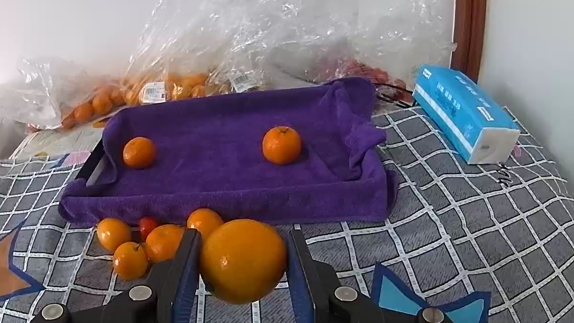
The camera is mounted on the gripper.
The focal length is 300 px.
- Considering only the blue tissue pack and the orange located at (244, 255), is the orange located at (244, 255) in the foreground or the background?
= the foreground
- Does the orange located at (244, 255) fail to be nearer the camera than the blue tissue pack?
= no
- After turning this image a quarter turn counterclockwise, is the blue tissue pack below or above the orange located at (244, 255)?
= above
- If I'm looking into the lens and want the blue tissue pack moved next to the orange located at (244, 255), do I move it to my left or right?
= right
